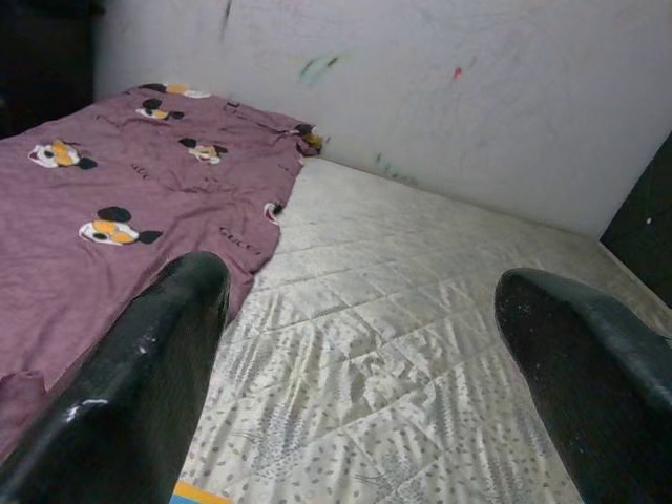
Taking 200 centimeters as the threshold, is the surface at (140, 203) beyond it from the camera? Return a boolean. False
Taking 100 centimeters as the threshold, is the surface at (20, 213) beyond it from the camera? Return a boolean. False
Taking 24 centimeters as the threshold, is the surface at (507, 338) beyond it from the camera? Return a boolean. False
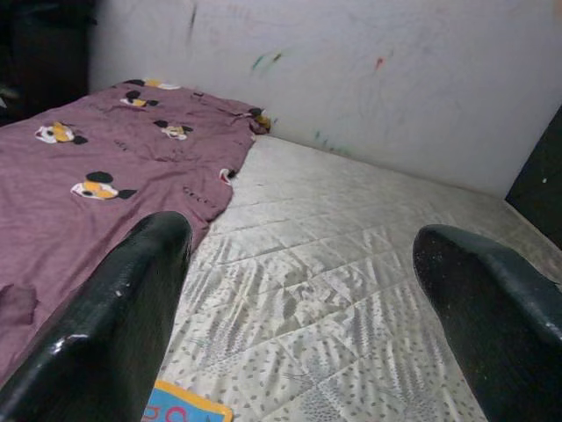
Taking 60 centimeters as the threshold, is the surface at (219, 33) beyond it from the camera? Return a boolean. True
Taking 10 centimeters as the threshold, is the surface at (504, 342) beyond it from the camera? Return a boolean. False
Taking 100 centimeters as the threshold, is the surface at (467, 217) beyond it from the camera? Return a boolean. True
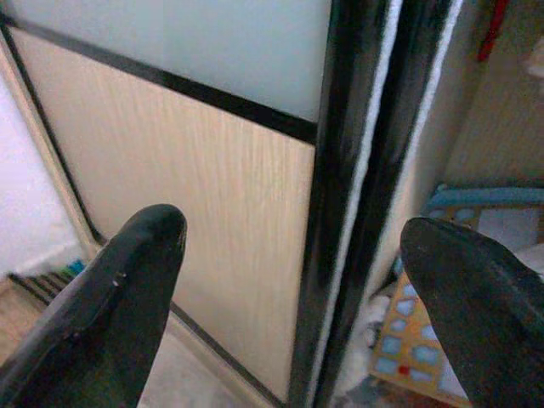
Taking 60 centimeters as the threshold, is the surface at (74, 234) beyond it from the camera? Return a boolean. True
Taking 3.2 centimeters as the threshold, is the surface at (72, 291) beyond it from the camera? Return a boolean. True
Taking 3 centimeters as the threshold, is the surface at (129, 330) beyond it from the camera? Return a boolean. True
